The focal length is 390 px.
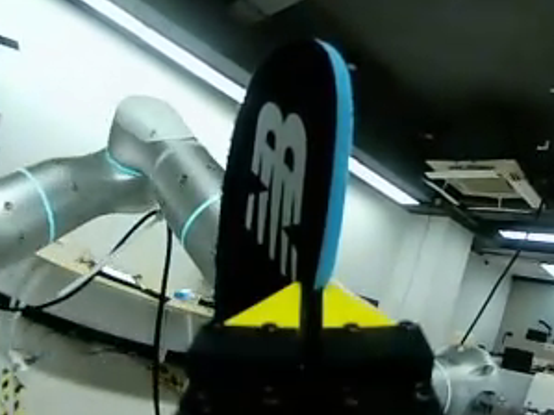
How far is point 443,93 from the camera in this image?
3.511 m

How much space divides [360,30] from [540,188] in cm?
276.9

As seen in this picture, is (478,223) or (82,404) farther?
(478,223)

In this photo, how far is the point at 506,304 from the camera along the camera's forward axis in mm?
6299

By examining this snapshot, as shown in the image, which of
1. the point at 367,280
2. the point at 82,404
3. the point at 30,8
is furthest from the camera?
the point at 367,280

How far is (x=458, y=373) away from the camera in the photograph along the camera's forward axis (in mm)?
494

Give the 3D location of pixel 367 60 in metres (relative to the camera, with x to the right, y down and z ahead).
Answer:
(0.875, -1.413, 3.510)

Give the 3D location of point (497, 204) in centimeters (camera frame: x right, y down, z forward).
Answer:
(258.2, 4.1, 409.3)

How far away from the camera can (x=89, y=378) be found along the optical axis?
7.739 feet

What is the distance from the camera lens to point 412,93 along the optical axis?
12.278 feet

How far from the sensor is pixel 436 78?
3350 millimetres

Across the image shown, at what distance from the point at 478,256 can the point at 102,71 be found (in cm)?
613.1

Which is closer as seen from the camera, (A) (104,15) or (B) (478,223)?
(A) (104,15)

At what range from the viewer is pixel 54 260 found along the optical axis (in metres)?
2.312

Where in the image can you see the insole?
(284, 184)

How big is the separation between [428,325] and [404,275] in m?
0.786

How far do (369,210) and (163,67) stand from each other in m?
2.940

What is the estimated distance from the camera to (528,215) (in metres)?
4.083
